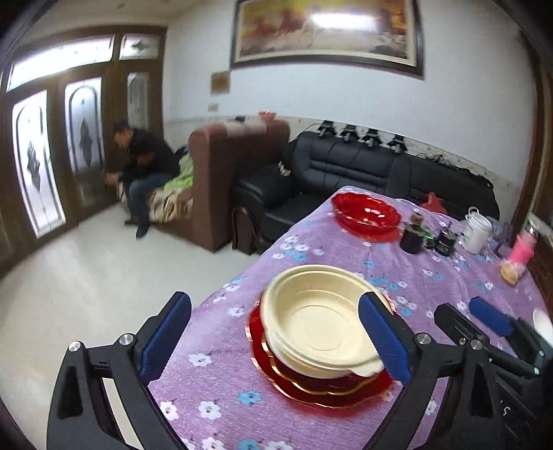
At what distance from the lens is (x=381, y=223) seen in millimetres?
544

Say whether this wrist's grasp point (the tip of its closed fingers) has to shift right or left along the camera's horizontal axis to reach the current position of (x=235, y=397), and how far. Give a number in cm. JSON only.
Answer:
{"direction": "left", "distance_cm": 4.4}

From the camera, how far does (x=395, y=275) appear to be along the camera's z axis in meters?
0.372

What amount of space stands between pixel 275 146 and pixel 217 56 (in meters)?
1.480

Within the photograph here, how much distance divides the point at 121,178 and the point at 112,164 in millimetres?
1160

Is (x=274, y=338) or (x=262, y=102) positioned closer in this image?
(x=274, y=338)

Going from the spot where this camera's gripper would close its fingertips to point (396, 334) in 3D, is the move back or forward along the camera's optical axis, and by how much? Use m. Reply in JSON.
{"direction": "back", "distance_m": 0.062}

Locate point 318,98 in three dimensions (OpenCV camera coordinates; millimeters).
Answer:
(383, -1179, 1574)

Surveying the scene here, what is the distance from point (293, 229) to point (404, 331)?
0.409m

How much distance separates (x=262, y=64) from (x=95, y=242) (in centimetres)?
246.9

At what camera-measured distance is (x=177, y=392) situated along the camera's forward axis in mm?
169

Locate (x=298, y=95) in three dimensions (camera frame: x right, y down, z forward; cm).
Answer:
(20.9, -125.5, 164.6)

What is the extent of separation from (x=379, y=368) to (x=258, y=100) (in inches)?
88.98

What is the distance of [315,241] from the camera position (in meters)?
0.443

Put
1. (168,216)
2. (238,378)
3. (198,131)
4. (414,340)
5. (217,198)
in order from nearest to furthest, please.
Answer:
(414,340) < (238,378) < (198,131) < (217,198) < (168,216)

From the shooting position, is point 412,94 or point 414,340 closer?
point 414,340

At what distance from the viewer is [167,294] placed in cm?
122.5

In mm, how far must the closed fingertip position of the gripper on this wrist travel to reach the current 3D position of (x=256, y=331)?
125

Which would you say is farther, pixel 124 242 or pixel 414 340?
pixel 124 242

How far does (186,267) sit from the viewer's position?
4.747 ft

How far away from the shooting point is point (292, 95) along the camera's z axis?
1.671 m

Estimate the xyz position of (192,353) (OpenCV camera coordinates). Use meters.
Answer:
(-0.102, 0.149, 0.218)

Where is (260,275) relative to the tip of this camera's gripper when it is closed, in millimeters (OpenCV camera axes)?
(-25, 36, 221)

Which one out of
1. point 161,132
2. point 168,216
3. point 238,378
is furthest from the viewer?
point 161,132

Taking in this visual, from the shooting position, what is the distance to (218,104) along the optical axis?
6.853 feet

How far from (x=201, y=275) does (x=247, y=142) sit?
0.979 m

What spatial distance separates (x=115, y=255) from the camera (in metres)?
1.478
